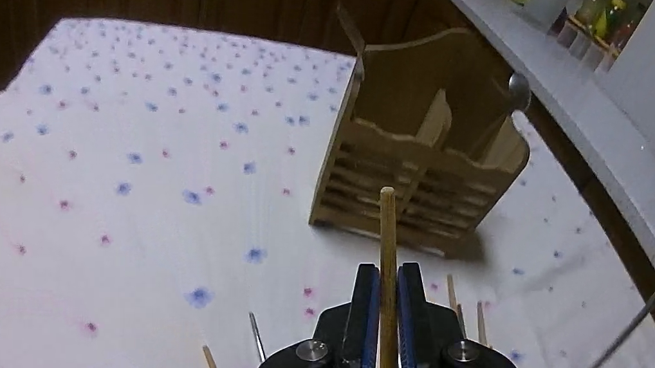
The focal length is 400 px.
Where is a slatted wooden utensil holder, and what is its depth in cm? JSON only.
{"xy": [423, 170], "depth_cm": 30.1}
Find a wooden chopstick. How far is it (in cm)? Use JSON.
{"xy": [388, 363], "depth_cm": 11.2}
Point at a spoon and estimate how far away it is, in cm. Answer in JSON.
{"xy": [520, 93], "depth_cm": 33.6}
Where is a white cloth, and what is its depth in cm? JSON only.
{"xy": [101, 202], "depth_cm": 26.7}
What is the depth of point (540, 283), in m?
0.39
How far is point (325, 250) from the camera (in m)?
0.33
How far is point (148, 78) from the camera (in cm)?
39.5
